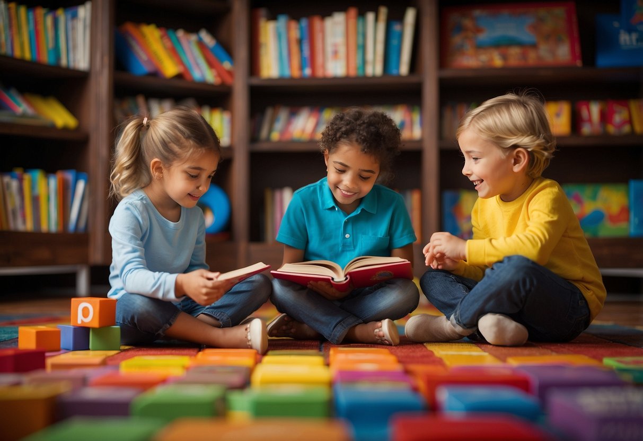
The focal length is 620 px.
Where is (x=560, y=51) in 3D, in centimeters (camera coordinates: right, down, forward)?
(100, -71, 259)

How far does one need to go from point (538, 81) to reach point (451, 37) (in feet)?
1.41

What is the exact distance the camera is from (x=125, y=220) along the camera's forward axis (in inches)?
52.1

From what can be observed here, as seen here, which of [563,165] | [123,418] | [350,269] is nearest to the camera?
[123,418]

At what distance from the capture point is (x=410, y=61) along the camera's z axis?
2.67 meters

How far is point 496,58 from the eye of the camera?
2.62 m

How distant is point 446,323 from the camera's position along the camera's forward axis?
1342mm

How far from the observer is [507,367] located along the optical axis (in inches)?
37.1

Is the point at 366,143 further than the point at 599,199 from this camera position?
No

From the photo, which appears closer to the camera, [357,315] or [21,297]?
[357,315]

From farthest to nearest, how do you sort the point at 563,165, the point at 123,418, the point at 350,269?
the point at 563,165, the point at 350,269, the point at 123,418

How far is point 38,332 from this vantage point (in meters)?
1.18

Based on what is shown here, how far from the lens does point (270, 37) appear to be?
2.66 metres

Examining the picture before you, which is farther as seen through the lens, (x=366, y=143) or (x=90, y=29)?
(x=90, y=29)

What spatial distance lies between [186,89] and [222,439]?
2.32 m

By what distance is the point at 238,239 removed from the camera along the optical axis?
261 cm

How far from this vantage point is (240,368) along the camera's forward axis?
0.87 m

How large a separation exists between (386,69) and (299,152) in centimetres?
56

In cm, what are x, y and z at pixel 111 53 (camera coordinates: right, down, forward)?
(-84, -67, 246)

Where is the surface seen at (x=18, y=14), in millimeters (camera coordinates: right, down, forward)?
(-1174, -799, 2391)

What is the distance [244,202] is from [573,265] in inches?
61.9

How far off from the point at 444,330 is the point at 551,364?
410mm

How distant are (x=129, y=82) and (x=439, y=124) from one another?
52.0 inches
